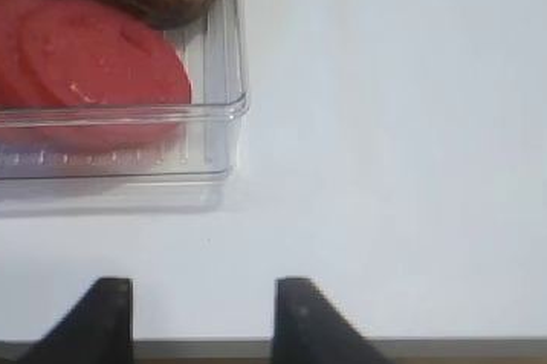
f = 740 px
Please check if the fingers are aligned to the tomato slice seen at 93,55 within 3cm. Nope
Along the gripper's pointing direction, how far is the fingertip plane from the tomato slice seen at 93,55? Approximately 22.5cm
